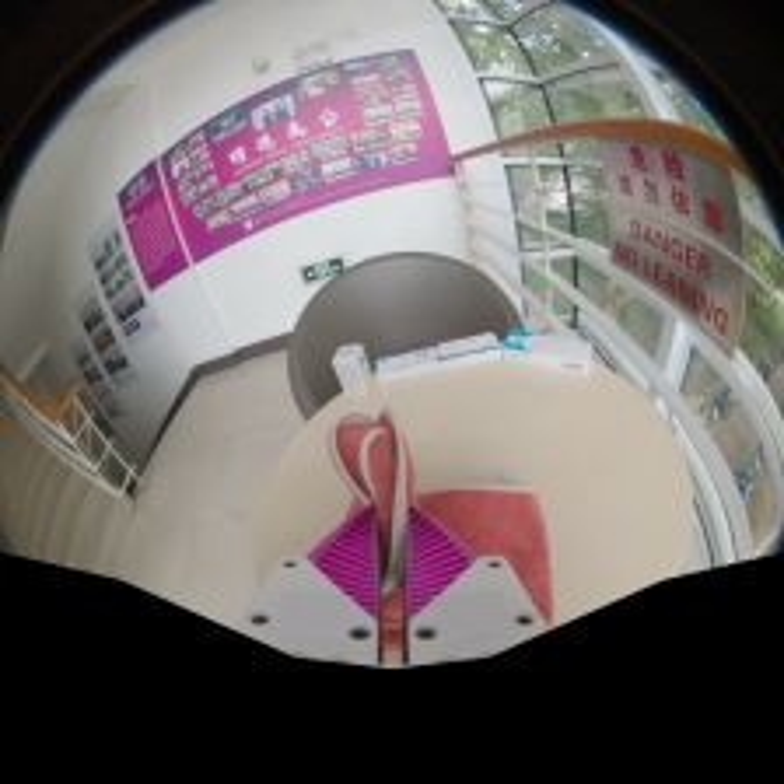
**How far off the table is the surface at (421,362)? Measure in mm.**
about 19 millimeters

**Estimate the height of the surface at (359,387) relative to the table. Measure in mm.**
about 15 millimeters

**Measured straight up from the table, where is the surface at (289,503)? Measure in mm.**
about 0 millimeters

